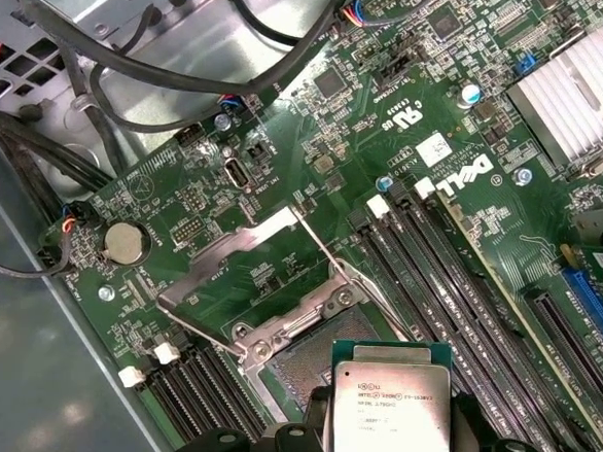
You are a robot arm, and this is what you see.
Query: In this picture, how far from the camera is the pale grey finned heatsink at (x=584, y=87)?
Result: 17.1 cm
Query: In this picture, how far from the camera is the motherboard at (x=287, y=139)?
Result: 19.2 cm
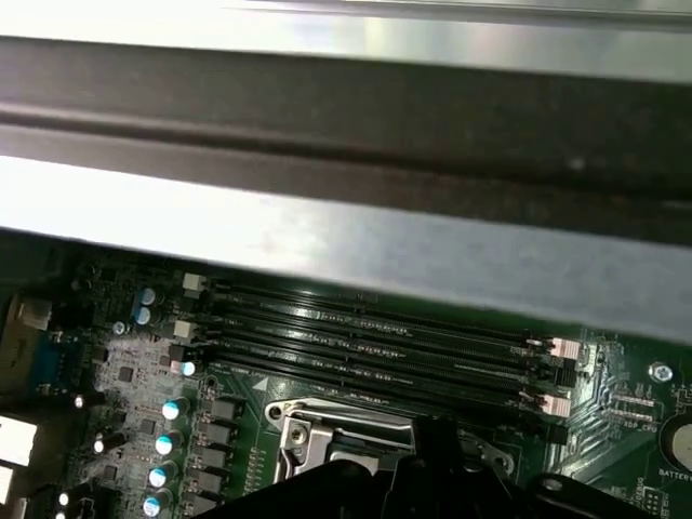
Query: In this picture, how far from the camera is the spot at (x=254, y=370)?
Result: 18.7 cm
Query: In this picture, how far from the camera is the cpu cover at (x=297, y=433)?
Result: 17.7 cm
